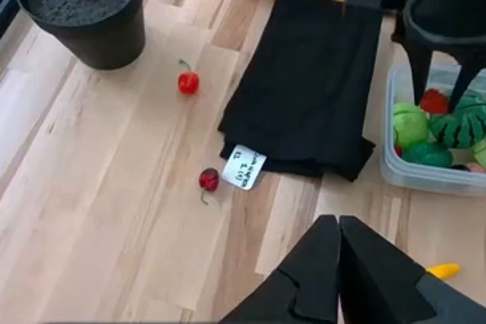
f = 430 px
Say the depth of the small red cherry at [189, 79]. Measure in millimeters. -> Looks like 484 mm.
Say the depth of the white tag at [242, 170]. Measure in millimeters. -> Looks like 461 mm.
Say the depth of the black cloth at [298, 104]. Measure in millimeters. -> Looks like 493 mm.
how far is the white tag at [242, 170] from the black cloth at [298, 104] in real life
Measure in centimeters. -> About 10.1 cm, straight-line.
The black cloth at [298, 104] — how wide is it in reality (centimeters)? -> I'd estimate 14.6 cm.
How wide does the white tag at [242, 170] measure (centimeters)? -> Approximately 3.5 cm.
